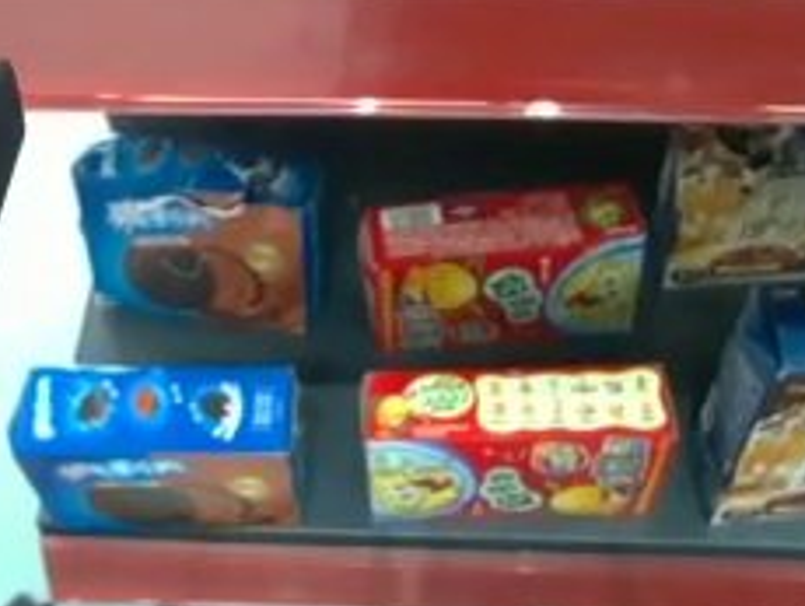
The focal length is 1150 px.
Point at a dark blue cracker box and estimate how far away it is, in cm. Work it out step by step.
Position in the image: (152, 446)
Edge pixels: (15, 450), (292, 450)
Apparent size = 292 - 15 = 277 px
Actual size ~ 12.3 cm
Distance from the camera = focal length * actual size / apparent size = 1150 * 12.3 / 277 = 51.1 cm
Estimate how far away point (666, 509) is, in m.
0.556
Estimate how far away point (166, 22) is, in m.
0.276
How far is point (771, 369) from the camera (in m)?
0.468
